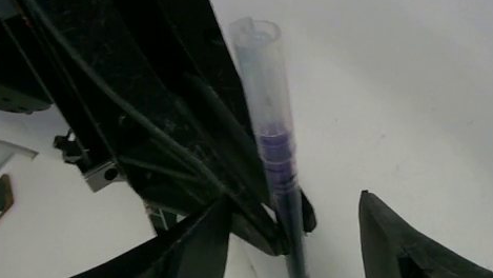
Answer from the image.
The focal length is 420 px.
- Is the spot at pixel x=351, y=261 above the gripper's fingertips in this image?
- No.
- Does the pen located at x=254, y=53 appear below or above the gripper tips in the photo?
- In the photo, the pen located at x=254, y=53 is above the gripper tips.
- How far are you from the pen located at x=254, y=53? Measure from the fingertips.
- Measured from the fingertips, the pen located at x=254, y=53 is 6.9 centimeters away.
